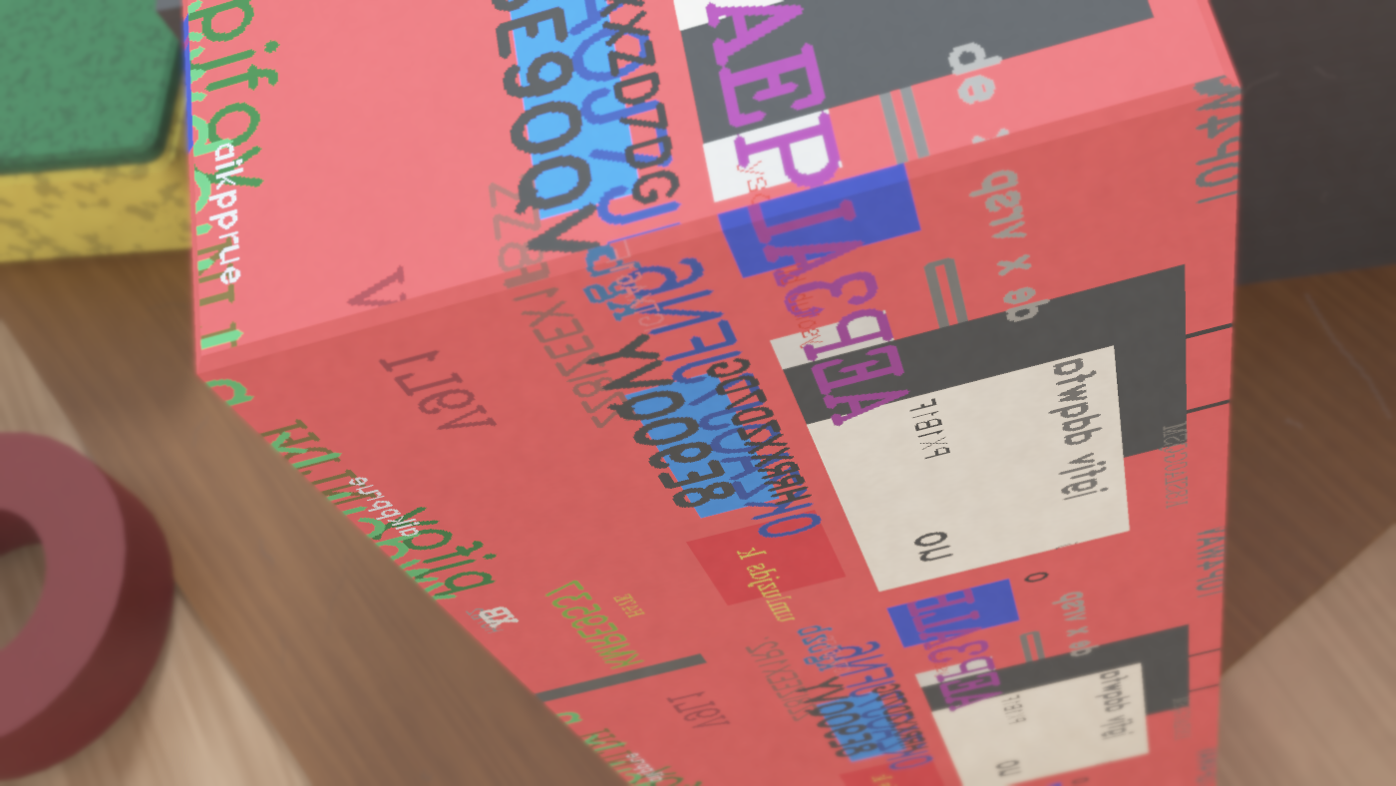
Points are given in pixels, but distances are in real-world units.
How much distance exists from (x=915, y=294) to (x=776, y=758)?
10.2cm

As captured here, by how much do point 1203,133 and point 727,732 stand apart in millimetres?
109

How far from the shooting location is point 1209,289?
13.6 cm

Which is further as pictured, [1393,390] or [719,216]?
[1393,390]

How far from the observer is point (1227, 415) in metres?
0.156

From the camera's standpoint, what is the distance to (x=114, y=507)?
13.56 inches

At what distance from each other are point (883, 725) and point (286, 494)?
178mm

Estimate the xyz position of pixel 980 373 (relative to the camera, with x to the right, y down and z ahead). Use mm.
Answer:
(22, -1, 142)

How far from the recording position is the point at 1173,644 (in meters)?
0.206

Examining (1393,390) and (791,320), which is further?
(1393,390)

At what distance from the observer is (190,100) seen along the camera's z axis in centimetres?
13.4

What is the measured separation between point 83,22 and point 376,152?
0.274 meters

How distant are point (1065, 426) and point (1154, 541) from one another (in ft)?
0.102

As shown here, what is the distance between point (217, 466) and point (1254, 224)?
0.201 metres

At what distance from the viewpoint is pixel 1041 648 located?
20.0 centimetres

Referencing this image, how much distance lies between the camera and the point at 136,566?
1.124ft

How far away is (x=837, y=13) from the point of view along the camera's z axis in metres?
0.123

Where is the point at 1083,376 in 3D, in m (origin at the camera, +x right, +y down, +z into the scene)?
(0.030, -0.001, 0.145)

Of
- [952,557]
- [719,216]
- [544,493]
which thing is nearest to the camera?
[719,216]

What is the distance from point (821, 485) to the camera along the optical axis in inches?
6.09

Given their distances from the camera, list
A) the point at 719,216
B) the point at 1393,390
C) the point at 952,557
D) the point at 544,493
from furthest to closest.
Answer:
the point at 1393,390 > the point at 952,557 > the point at 544,493 > the point at 719,216

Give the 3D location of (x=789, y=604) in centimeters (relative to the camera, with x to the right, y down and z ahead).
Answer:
(0.9, 2.0, 17.7)
